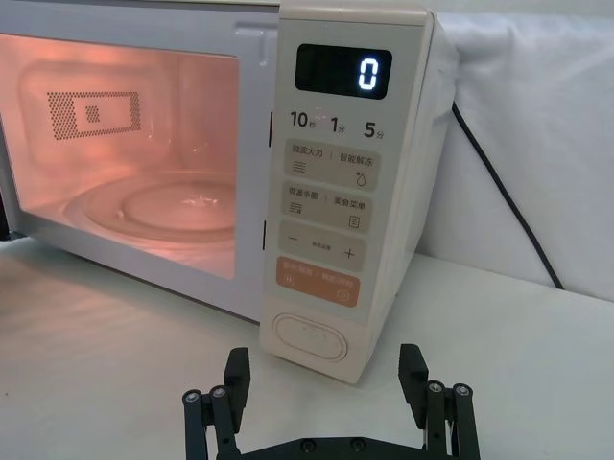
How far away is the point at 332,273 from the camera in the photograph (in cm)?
24.3

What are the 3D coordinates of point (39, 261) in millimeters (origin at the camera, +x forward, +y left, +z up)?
(419, 303, -28)

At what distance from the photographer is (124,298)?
36.6 centimetres

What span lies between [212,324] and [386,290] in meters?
0.165

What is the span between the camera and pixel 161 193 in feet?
1.678

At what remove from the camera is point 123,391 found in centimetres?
26.1

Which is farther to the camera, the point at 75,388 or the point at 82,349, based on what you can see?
the point at 82,349

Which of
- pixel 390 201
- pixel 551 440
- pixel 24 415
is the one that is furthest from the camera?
pixel 551 440

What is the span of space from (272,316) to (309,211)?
0.292 feet

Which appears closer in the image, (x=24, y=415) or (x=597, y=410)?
(x=24, y=415)

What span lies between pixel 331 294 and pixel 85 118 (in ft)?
1.400

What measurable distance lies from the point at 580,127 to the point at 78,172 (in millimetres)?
593

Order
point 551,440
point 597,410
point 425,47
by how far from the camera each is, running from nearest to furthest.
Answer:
point 425,47 < point 551,440 < point 597,410

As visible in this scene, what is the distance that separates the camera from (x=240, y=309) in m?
0.318

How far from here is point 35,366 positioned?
10.82 inches

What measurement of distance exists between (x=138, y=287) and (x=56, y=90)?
256 millimetres

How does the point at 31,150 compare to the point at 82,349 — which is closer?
the point at 82,349

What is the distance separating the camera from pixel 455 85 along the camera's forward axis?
16.69 inches

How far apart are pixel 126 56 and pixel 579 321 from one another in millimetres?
659

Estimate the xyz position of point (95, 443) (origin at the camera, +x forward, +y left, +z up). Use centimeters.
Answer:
(22.3, 12.8, -12.4)

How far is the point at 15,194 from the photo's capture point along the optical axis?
414 millimetres

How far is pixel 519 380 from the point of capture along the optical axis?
1.017 ft

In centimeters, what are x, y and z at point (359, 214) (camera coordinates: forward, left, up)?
(22.3, -2.9, 1.3)
